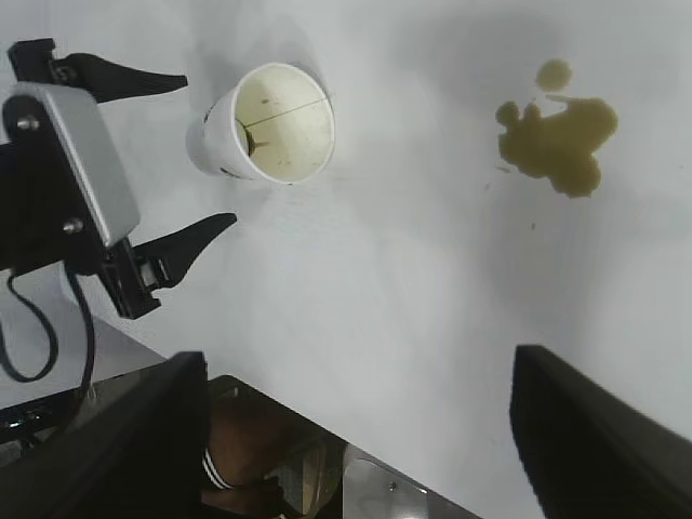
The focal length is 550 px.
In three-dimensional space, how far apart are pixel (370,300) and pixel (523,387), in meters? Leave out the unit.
0.291
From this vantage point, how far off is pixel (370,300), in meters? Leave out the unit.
0.404
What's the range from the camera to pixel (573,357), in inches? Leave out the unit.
12.4
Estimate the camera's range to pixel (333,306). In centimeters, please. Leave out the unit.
42.6
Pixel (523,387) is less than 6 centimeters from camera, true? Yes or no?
No
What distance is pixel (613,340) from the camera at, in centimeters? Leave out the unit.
30.2
